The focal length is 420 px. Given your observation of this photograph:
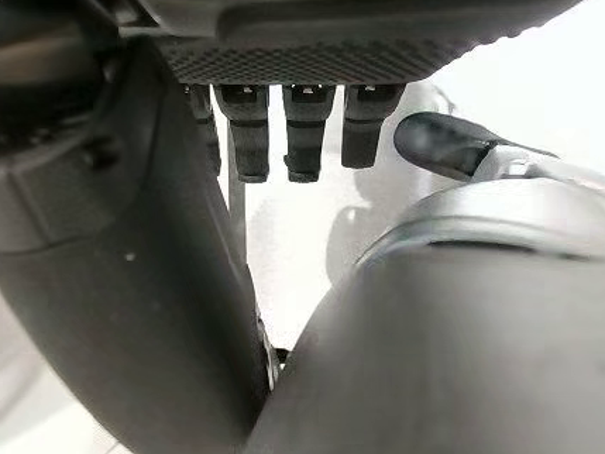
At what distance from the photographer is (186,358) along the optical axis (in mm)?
65

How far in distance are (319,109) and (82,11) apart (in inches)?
4.08

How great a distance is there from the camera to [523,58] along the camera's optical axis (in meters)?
0.587

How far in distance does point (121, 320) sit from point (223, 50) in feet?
0.142

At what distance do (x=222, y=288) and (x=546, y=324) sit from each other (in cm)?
6.2

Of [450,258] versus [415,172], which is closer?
[450,258]

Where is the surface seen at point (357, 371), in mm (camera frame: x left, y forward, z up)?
(-10, 75, -26)

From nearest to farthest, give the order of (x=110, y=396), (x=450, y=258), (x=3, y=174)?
(x=3, y=174) → (x=110, y=396) → (x=450, y=258)

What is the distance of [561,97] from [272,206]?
0.419m

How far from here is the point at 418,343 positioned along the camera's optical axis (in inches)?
3.06

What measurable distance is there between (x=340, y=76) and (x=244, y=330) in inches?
1.98

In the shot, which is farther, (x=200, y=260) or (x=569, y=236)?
(x=569, y=236)

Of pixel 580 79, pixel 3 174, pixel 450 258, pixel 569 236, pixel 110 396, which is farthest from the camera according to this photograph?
pixel 580 79

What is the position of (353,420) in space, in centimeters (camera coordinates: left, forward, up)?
(-0.8, 6.7, -3.1)

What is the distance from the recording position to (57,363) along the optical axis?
2.46 inches

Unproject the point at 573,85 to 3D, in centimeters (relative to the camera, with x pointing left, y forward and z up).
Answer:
(-34.6, 58.7, 18.0)

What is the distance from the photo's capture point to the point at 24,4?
47mm

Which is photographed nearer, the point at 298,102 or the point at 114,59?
the point at 114,59

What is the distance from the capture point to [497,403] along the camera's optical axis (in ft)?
0.212

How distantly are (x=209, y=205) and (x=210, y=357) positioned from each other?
0.025 meters

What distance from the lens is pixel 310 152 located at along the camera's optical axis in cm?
16.6

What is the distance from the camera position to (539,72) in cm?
58.8

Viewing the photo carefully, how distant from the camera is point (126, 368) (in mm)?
63
